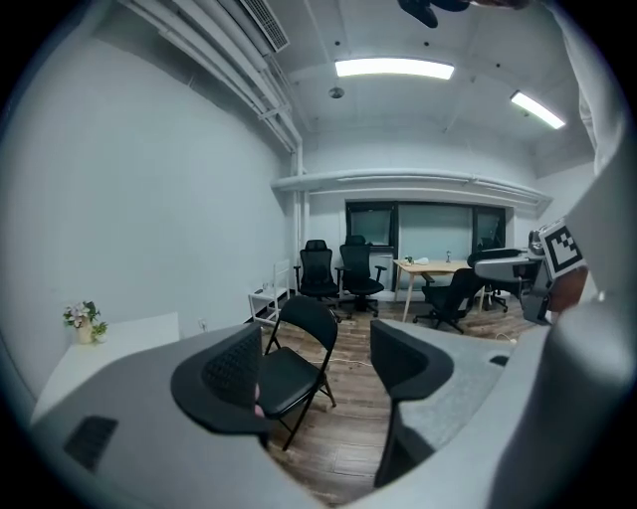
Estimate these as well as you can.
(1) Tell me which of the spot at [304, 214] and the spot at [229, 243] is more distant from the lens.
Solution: the spot at [304, 214]
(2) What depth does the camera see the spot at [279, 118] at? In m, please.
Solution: 1.7 m
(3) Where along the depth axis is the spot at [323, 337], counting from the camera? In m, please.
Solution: 0.7 m
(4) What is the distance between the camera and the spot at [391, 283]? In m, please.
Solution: 2.8 m
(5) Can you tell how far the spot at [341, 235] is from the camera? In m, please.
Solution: 2.7 m
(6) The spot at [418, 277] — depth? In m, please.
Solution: 2.6 m
